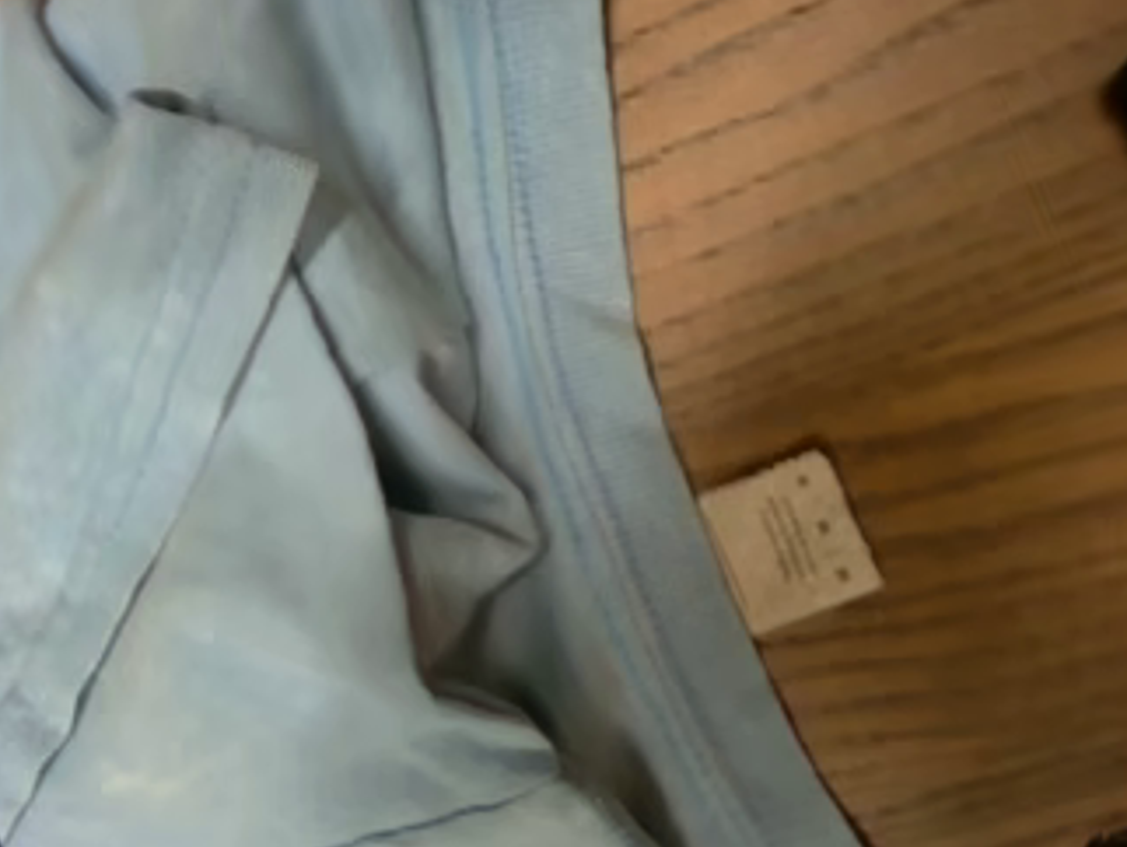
If the robot picked up the small white tag at pixel <789, 533>, would it need to carry it left or right to reach the hem at pixel <596, 554>?
Answer:
left
Would you say the small white tag at pixel <789, 533> is narrower than 48mm? (yes/no)
Answer:
yes
